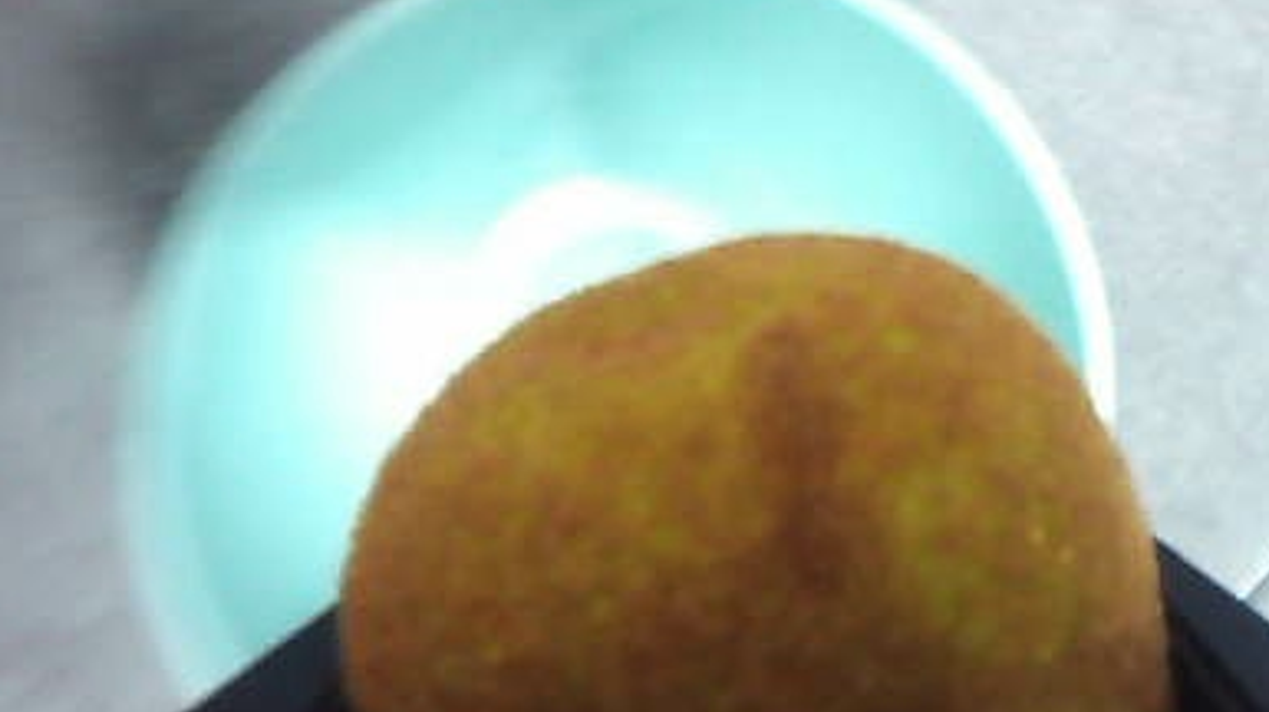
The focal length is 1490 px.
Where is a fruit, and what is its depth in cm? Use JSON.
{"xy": [756, 680], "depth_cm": 8.2}
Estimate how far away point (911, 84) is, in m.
0.207
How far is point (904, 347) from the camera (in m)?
0.093
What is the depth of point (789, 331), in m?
0.093
